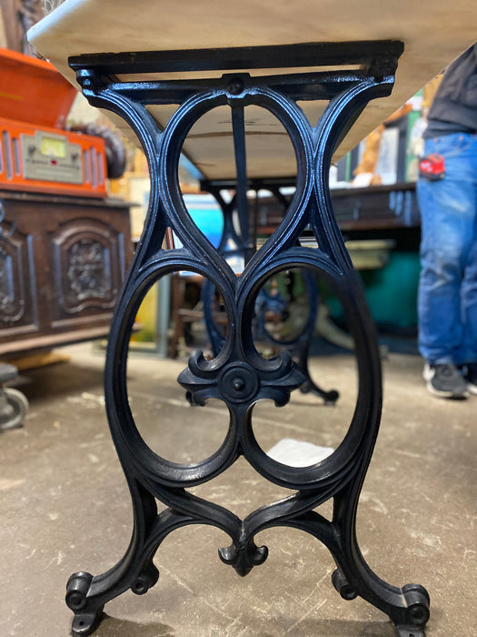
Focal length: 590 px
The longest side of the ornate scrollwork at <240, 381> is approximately 0.16 m.
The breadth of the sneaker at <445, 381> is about 0.11 m.
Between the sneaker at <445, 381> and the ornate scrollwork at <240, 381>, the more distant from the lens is the sneaker.
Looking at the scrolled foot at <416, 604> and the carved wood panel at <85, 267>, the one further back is the carved wood panel.
